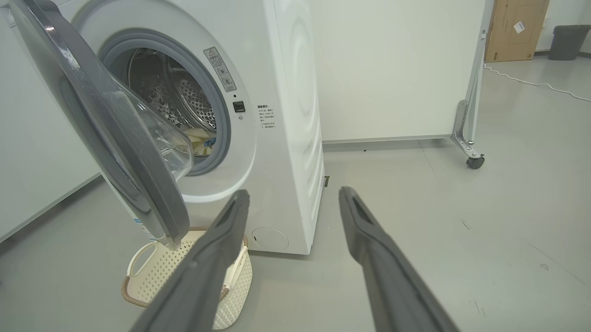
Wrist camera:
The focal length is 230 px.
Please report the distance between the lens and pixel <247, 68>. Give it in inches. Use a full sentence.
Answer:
Looking through the camera, pixel <247, 68> is about 15.6 in away.
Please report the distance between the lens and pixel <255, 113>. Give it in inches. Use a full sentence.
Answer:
Looking through the camera, pixel <255, 113> is about 17.2 in away.
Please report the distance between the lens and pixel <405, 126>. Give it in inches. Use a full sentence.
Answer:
Looking through the camera, pixel <405, 126> is about 40.1 in away.
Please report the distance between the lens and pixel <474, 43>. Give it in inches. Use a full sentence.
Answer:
Looking through the camera, pixel <474, 43> is about 32.7 in away.
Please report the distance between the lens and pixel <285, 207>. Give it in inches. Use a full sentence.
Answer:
Looking through the camera, pixel <285, 207> is about 21.8 in away.
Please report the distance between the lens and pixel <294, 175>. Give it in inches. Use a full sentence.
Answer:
Looking through the camera, pixel <294, 175> is about 19.7 in away.
